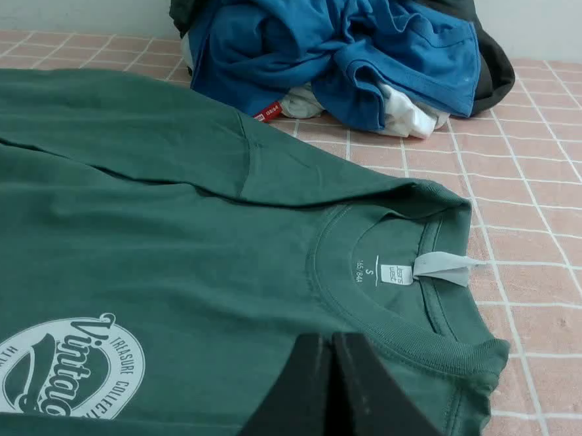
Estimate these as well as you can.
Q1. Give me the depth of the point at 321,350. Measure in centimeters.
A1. Around 10.4 cm

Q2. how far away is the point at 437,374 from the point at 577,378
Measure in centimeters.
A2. Around 7.6 cm

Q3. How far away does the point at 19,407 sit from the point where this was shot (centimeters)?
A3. Around 28.3 cm

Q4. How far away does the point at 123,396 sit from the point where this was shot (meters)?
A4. Around 0.290 m

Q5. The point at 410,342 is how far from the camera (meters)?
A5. Around 0.320 m

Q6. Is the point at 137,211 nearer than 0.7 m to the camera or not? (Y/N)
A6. Y

